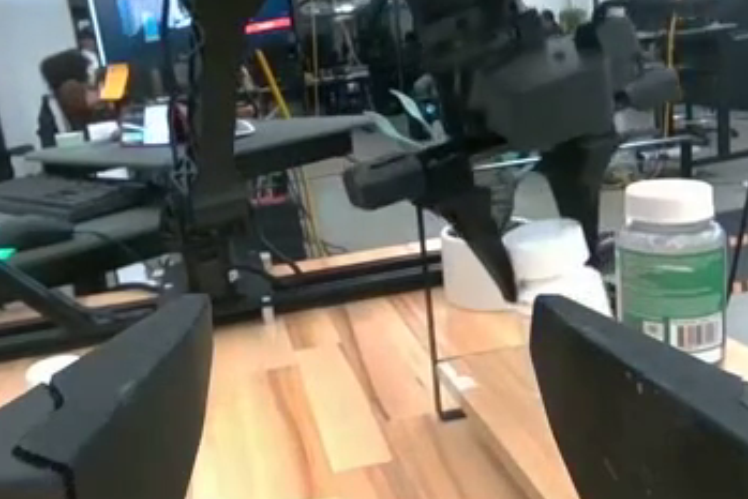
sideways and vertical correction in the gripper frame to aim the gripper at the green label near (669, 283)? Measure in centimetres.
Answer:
20.3 centimetres right, then 13.8 centimetres down.
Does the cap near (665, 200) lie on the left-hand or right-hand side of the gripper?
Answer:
Right.
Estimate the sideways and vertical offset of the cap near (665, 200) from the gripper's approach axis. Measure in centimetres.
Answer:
20.2 centimetres right, then 9.2 centimetres down.
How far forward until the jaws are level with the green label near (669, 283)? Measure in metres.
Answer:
0.275 metres.
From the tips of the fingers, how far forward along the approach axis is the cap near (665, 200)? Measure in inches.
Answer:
11.7 inches.
